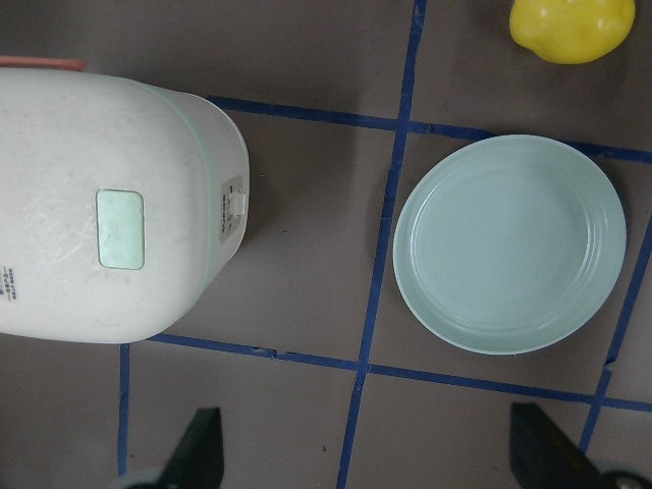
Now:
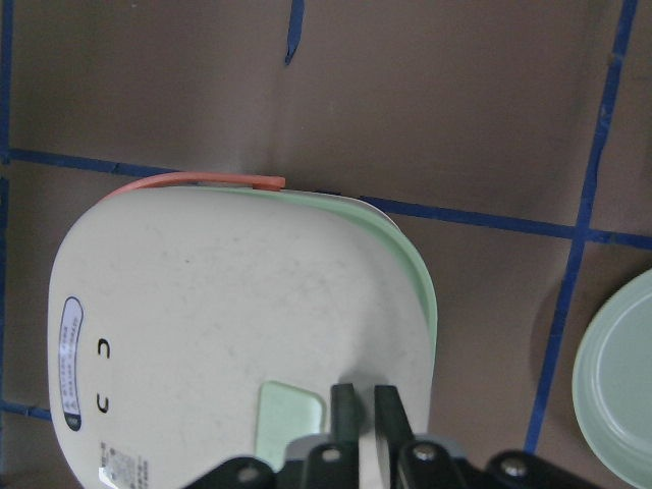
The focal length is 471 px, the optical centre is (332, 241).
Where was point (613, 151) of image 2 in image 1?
[427, 48]
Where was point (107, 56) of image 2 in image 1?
out of view
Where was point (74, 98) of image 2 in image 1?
out of view
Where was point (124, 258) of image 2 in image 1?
out of view
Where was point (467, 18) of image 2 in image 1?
out of view
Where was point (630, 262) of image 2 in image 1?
[446, 150]
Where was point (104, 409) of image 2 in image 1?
out of view
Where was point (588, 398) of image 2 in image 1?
[409, 270]
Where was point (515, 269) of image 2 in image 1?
[348, 160]
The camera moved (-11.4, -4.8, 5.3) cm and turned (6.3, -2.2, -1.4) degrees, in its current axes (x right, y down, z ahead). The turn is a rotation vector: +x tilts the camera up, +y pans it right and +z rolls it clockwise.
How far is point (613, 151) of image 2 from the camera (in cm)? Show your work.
Match in image 1: (427, 48)
Lens distortion: small
With the camera's turn undone = (427, 48) rotated by (-6.3, 2.2, 1.4) degrees = (446, 107)
Parallax in x = 446 - 613 = -167 px
Pixels from centre = 446 - 332 = 114 px
Depth = (focal length * move right - pixels from centre * move ahead) / parallax = (471 * (-11.4) - 114 * 5.3) / (-167) = (-5369.4 - 604.2) / (-167) = -5973.6 / (-167) = 35.8 cm
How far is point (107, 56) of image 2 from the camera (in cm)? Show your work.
Match in image 1: out of view, so can't triangulate
Estimated depth: about 38.6 cm
